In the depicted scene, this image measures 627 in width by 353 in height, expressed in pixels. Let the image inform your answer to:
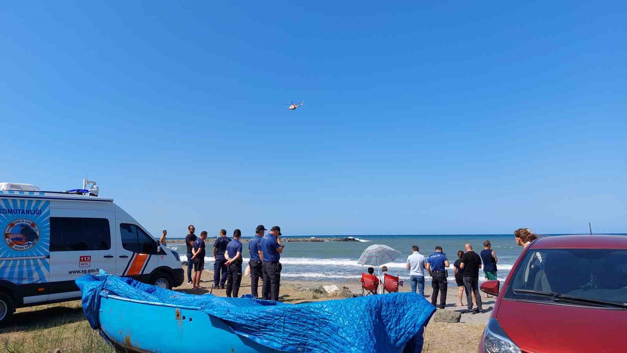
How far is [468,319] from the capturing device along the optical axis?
9.62 m

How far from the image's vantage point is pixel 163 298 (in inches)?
222

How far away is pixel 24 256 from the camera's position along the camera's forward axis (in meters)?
7.16

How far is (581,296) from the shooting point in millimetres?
3607

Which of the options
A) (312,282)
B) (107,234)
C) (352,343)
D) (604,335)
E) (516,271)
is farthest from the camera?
(312,282)

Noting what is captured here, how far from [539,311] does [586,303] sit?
49 centimetres

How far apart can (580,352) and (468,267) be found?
26.4ft

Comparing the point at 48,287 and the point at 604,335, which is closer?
the point at 604,335

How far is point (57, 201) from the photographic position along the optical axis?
25.7 feet

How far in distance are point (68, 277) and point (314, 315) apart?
6477 mm

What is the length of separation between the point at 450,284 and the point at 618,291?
652 inches

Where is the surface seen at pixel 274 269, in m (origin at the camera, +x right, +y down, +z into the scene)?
(-0.89, 2.10, 8.63)

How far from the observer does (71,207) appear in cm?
803

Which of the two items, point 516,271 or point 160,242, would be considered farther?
point 160,242

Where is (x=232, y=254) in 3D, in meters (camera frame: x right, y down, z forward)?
(-2.02, 1.94, 9.53)

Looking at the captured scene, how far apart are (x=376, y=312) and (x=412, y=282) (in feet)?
25.9

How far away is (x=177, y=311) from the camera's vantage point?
436 centimetres

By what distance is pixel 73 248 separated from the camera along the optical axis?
7.95 metres

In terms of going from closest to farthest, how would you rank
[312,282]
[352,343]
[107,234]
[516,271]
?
[352,343], [516,271], [107,234], [312,282]

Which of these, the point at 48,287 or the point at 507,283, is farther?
the point at 48,287

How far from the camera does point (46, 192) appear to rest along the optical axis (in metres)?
7.83

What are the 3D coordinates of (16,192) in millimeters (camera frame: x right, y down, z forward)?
(-5641, 298, 7258)

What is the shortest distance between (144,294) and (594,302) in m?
5.04
